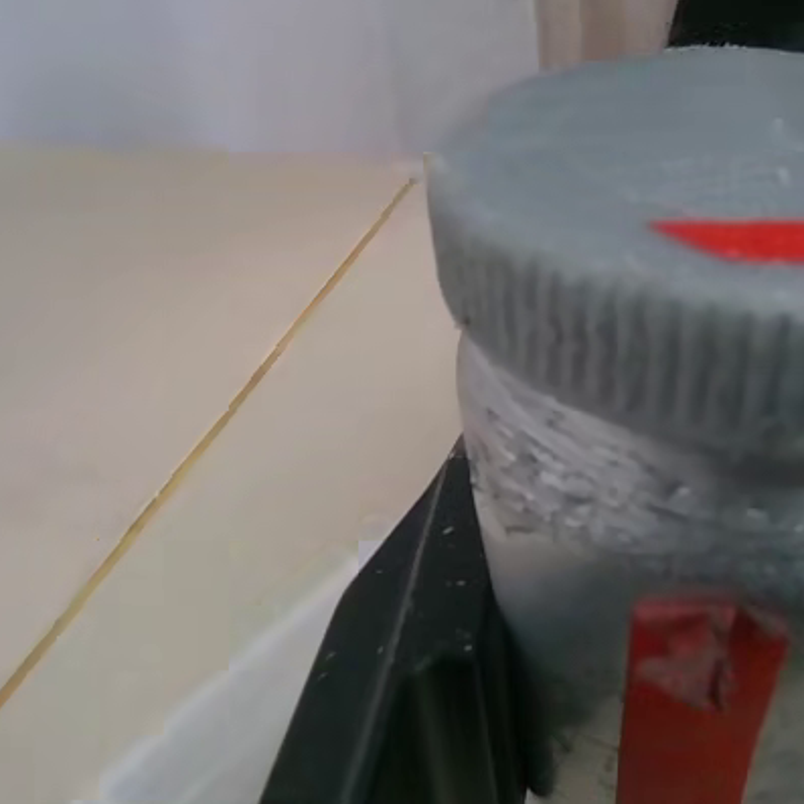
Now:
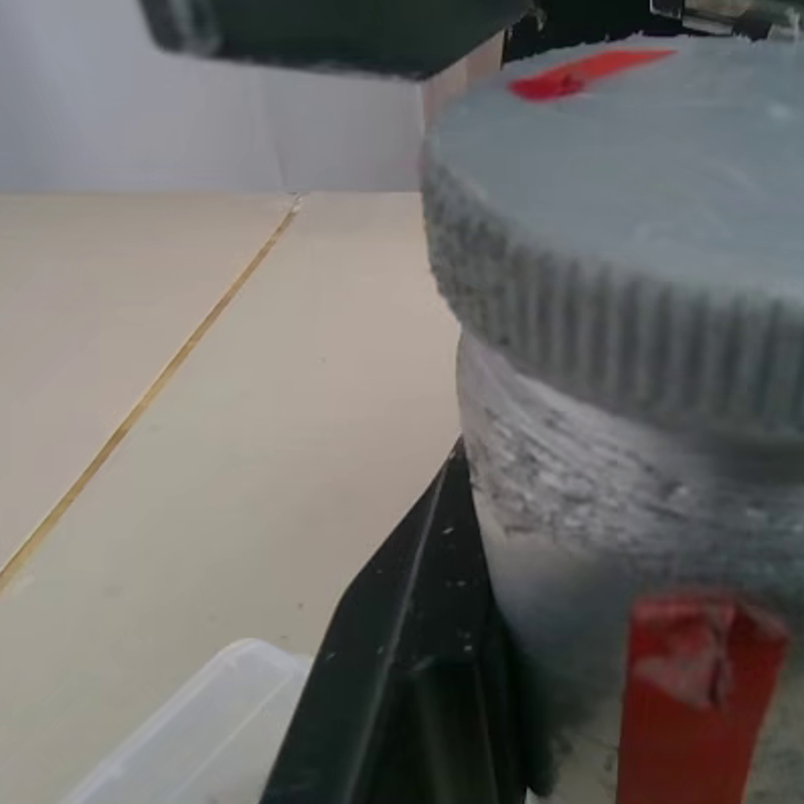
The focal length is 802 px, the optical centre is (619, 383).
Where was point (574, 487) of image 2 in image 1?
moved
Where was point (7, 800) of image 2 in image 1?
[190, 667]
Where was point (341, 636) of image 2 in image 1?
on the gripper
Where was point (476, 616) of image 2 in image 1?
on the gripper
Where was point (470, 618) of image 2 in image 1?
on the gripper
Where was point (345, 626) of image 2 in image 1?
on the gripper
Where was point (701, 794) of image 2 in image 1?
on the gripper
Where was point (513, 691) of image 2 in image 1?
on the gripper
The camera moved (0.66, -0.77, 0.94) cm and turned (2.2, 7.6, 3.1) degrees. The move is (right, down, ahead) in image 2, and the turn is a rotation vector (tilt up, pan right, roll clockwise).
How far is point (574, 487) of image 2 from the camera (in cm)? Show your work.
Same point in image 1: it moved, so can't triangulate
Estimated depth: about 5.5 cm
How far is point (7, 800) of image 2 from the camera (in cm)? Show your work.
Same point in image 1: (190, 667)
Lens distortion: too large to triangulate
Estimated depth: about 21.0 cm
